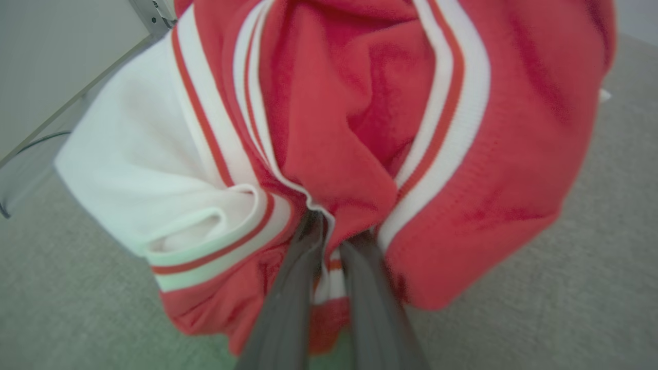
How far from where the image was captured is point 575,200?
0.087 metres

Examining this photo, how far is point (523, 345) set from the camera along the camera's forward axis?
0.070 meters

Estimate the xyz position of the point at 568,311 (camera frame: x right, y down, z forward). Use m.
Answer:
(0.071, 0.034, 0.071)

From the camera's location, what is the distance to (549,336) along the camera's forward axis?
0.231 ft

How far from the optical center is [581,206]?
0.084 metres

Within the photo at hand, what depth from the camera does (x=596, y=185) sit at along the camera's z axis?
0.286 feet

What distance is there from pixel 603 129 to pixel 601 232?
0.159ft

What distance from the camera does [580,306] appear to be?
0.234ft

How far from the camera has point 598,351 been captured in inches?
2.61

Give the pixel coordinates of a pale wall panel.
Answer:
(61, 51)

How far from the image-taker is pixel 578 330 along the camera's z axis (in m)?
0.069

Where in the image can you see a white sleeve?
[133,170]

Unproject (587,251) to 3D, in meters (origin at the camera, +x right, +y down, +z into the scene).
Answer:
(0.084, 0.018, 0.078)
